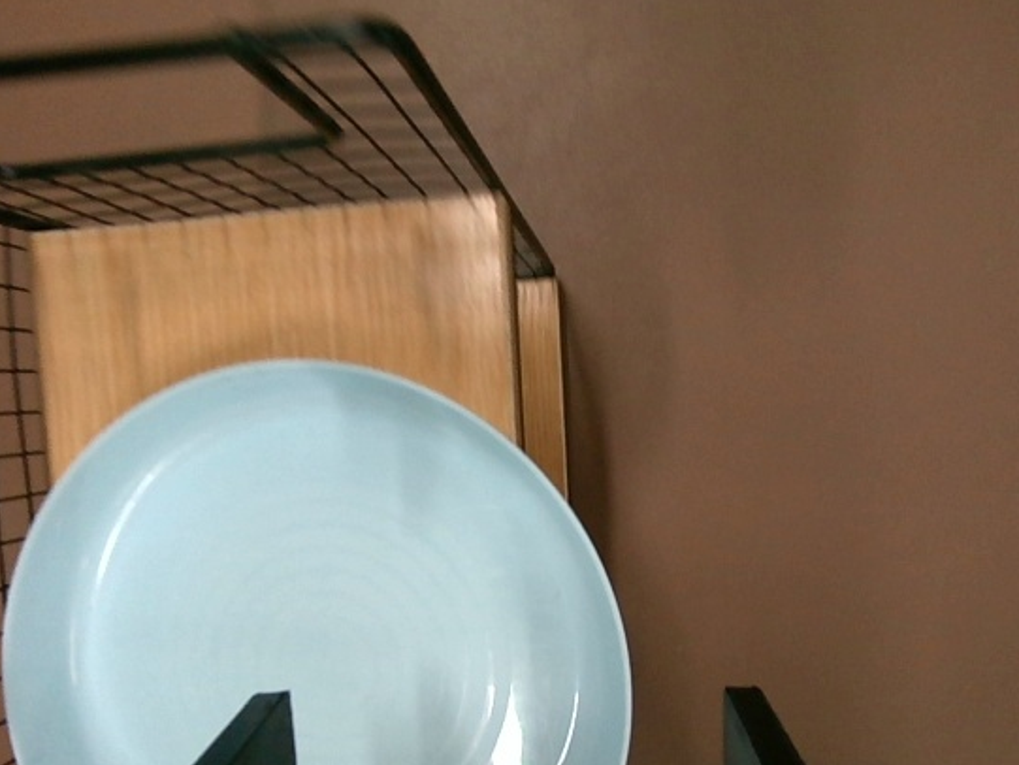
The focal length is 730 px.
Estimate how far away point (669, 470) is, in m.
0.369
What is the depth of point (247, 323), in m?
0.218
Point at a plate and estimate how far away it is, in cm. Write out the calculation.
Pixel: (311, 528)
Opposite edges: (6, 623), (620, 623)
Size in the image = 620 - 6 = 614 px
Physical size ≈ 17.7 cm
Distance = focal length · physical size / size in the image = 730 · 17.7 / 614 = 21.0 cm
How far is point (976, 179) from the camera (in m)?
0.346
